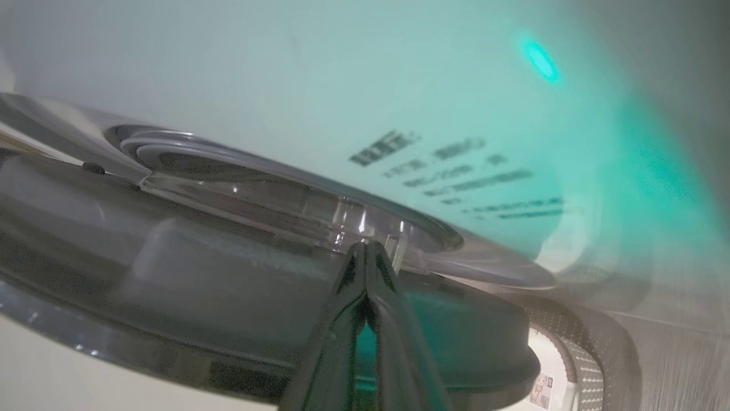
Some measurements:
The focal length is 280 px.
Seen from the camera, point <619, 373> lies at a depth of 16 inches.
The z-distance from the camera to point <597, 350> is 17 inches.
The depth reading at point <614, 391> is 16 inches.
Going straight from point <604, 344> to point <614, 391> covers 3 inches.
